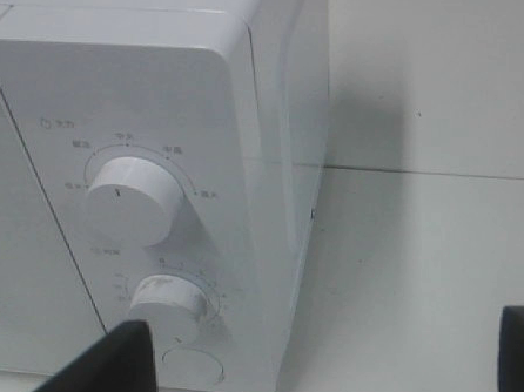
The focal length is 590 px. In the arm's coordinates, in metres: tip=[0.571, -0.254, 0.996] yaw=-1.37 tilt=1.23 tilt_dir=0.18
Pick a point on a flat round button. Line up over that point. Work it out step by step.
Flat round button: at (194, 365)
Where the gripper would land: below the picture
Offset right in the picture ≈ -0.055 m
Offset up in the picture ≈ 0.126 m
Picture right, in the arm's axes = (cos(yaw), sin(yaw)) = (cos(-1.37), sin(-1.37)) = (0.199, -0.980)
Picture up, in the arm's axes = (-sin(yaw), cos(yaw)) = (0.980, 0.199)
Move = offset right · picture right + offset up · picture up = -0.055 · (0.199, -0.980) + 0.126 · (0.980, 0.199) = (0.113, 0.079) m
New position = tip + move = (0.571, -0.254) + (0.113, 0.079) = (0.684, -0.175) m
Length of the move = √(0.113² + 0.079²) = 0.138 m
Lined up already (within 0.02 m)? 0.138 ≥ 0.02, so no
